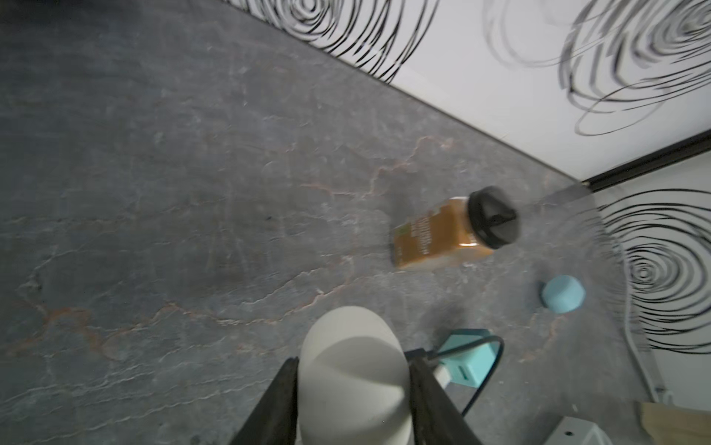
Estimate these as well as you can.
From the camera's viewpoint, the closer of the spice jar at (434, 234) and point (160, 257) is point (160, 257).
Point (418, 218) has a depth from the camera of 226 mm.
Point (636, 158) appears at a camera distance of 560 mm.
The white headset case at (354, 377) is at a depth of 80 mm.
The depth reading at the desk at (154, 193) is 173 mm.
